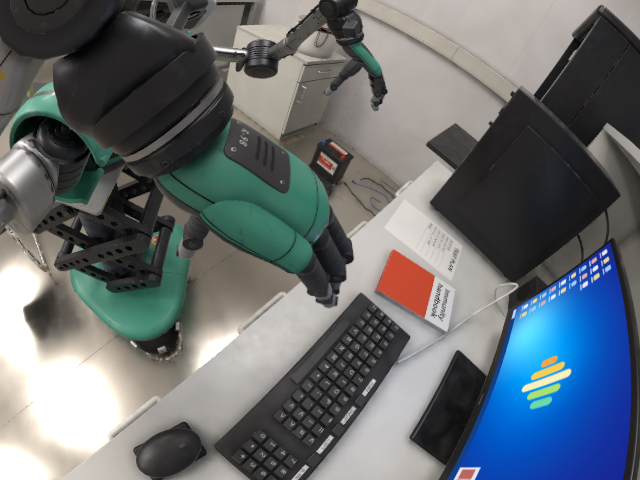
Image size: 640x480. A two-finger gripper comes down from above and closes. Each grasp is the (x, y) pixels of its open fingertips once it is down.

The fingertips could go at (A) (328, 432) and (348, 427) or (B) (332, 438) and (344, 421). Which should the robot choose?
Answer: B

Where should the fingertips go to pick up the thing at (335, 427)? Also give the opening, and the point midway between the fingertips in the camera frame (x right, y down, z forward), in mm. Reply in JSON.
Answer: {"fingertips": [[333, 442], [341, 417]], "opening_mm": 42, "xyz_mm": [26, 285, 378]}

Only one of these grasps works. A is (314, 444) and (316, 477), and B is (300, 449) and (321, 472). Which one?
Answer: B

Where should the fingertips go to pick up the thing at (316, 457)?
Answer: [[303, 467], [322, 451]]

